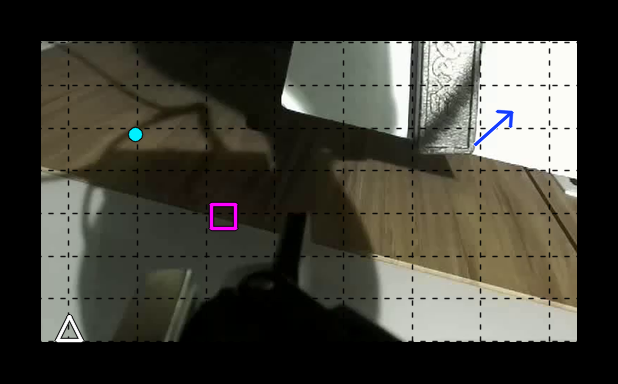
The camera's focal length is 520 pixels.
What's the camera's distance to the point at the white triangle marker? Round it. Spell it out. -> Forty-three centimetres
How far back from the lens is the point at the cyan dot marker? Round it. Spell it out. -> Seventy-six centimetres
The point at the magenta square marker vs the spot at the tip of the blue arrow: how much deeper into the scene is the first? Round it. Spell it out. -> Seventeen centimetres
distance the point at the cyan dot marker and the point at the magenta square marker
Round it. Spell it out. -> Twenty-three centimetres
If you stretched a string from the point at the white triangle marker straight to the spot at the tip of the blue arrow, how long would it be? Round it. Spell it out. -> Forty-one centimetres
